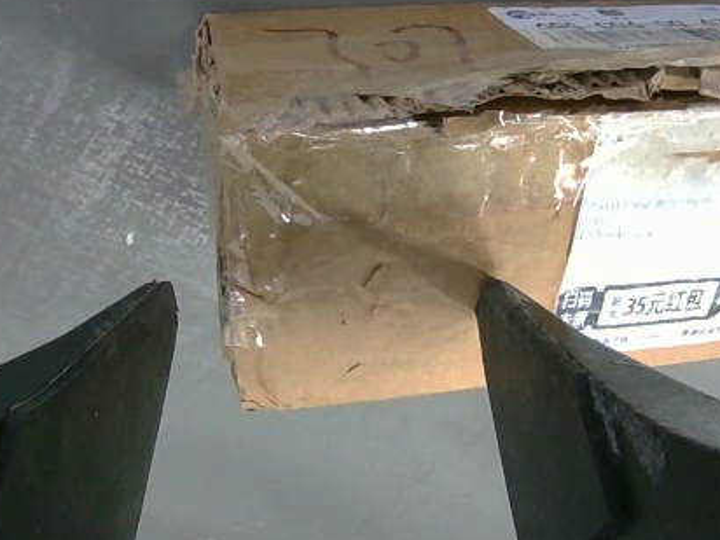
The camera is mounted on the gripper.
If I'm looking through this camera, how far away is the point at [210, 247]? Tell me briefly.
The point at [210, 247] sits about 21.4 centimeters away.
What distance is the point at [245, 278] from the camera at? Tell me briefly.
About 12.9 centimeters.
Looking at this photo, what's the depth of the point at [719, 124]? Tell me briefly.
Estimated at 13.7 centimeters.
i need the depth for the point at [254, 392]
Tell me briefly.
Roughly 14.9 centimeters from the viewpoint.
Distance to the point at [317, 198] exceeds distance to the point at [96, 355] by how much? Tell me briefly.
2.1 centimeters farther.
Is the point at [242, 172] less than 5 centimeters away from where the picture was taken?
No
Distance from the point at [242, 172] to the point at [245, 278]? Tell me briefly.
About 2.2 centimeters, straight-line.
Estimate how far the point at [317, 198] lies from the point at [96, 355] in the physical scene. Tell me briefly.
It's about 4.6 centimeters.
